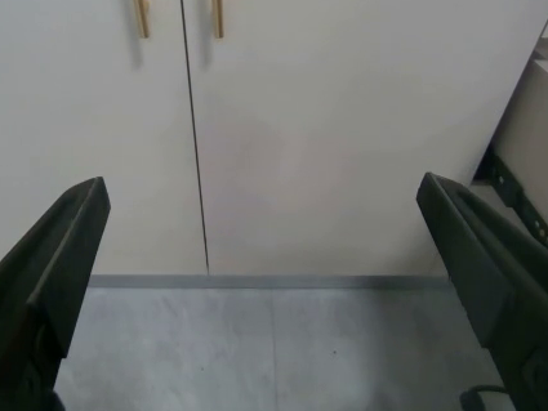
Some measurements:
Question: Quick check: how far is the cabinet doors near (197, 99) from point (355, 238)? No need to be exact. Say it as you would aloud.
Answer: thirty-seven centimetres

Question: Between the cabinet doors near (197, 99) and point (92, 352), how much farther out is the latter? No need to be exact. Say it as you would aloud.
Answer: twenty-six centimetres

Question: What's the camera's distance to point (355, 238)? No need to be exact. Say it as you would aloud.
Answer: seventy-five centimetres

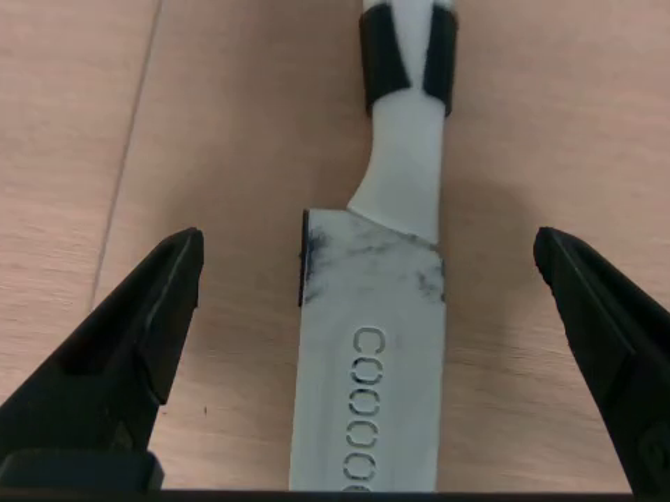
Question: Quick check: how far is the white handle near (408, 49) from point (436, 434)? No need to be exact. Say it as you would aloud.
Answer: twelve centimetres

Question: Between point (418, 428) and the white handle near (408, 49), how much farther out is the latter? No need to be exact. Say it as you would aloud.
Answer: two centimetres

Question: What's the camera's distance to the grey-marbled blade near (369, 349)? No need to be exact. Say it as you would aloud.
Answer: thirteen centimetres

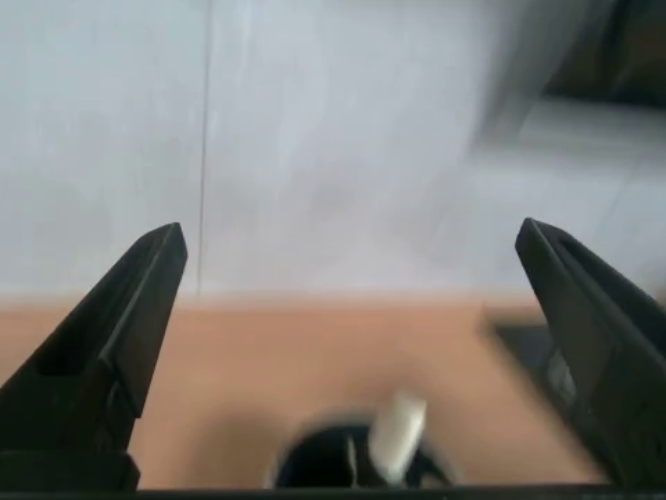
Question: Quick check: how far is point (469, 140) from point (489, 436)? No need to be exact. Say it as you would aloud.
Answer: forty-nine centimetres

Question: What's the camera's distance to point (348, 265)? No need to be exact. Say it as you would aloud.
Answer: eighty-six centimetres

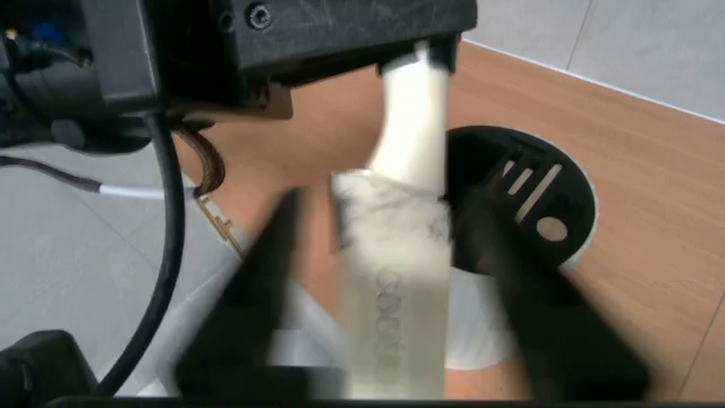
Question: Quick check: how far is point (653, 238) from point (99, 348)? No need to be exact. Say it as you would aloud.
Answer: one hundred fifty-five centimetres

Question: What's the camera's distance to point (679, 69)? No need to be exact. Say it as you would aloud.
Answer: fifty-four centimetres

